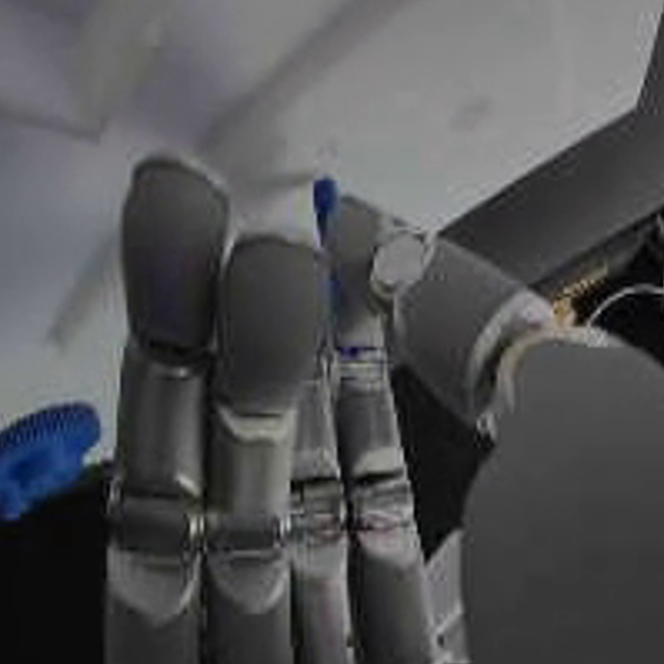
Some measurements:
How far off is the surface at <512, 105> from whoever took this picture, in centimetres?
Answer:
roughly 15.5 centimetres
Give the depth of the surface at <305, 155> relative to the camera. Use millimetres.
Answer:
roughly 130 millimetres
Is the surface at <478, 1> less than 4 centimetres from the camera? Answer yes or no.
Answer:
no
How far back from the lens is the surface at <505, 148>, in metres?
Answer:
roughly 0.187 metres
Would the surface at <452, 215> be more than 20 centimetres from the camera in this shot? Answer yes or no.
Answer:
yes
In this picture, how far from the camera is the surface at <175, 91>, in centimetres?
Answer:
roughly 9.3 centimetres
